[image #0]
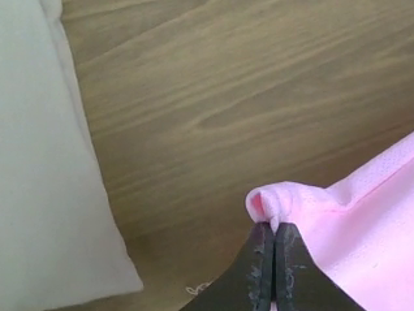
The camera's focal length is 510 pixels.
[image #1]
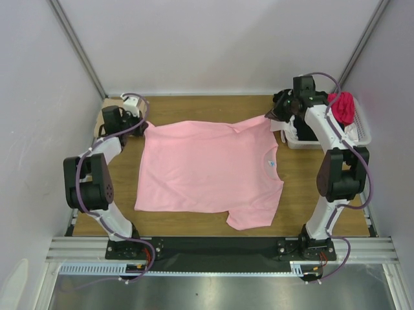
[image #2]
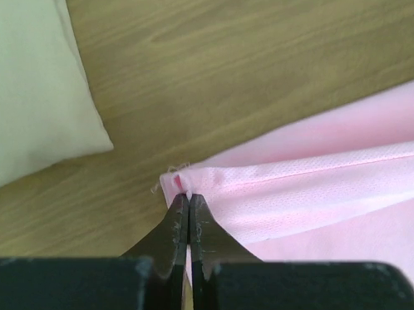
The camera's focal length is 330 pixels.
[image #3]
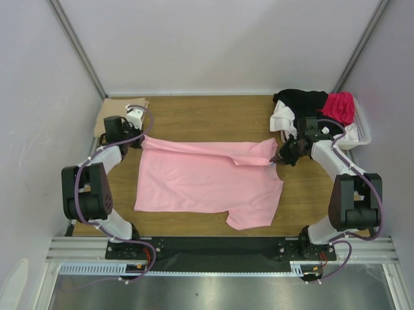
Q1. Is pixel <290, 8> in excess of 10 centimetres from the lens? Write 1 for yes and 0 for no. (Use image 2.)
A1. 1

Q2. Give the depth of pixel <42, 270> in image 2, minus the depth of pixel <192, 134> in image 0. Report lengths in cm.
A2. -23.9 centimetres.

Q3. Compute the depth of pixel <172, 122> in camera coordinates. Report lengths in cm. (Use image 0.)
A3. Approx. 27.4 centimetres.

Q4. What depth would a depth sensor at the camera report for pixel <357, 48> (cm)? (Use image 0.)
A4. Approx. 28.0 centimetres.

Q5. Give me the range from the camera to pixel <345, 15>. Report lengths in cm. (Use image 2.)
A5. Approx. 24.5 centimetres.

